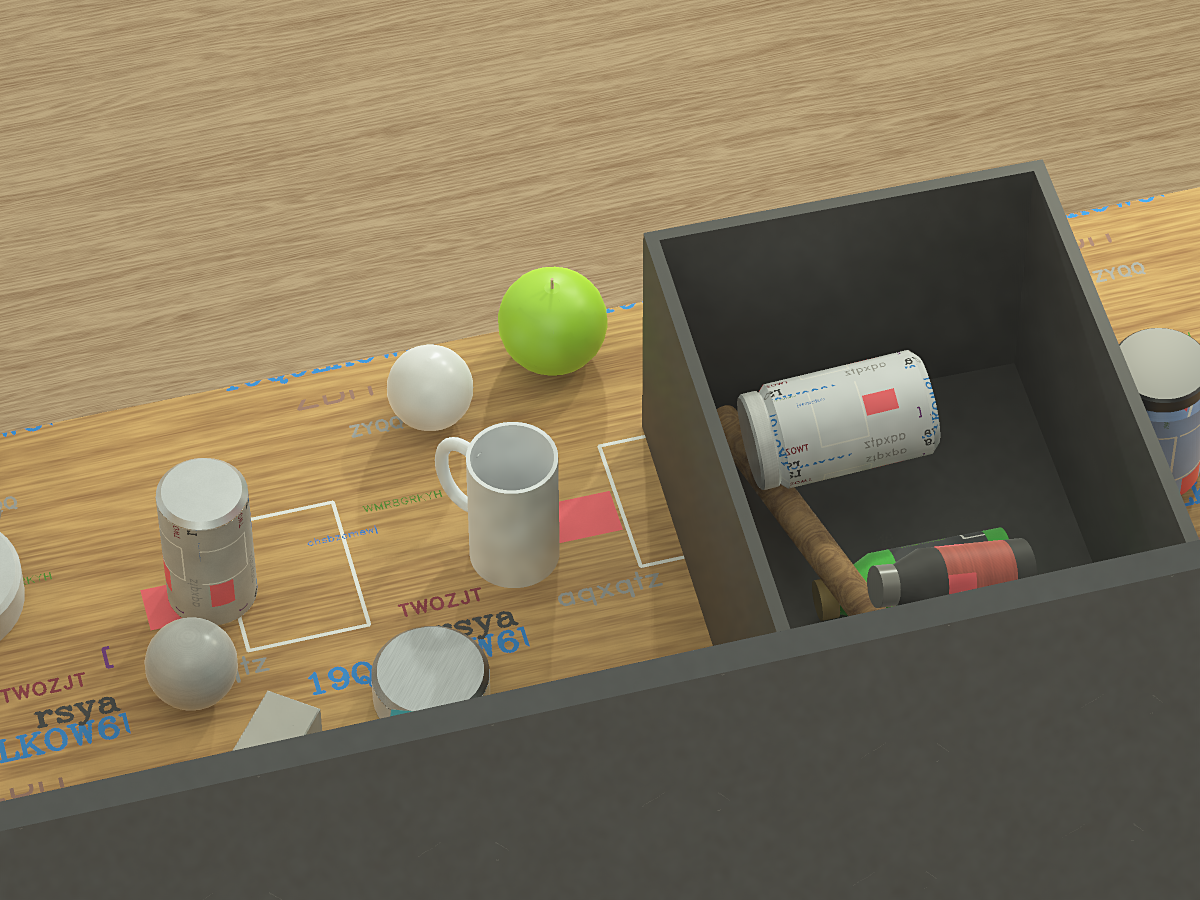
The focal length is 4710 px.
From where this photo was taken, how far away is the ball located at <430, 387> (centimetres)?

351

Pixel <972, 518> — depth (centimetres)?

350

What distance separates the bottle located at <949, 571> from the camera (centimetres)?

329

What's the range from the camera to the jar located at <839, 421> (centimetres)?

339

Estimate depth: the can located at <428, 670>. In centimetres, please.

337

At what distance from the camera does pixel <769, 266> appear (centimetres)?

344

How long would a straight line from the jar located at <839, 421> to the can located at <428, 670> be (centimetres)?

35

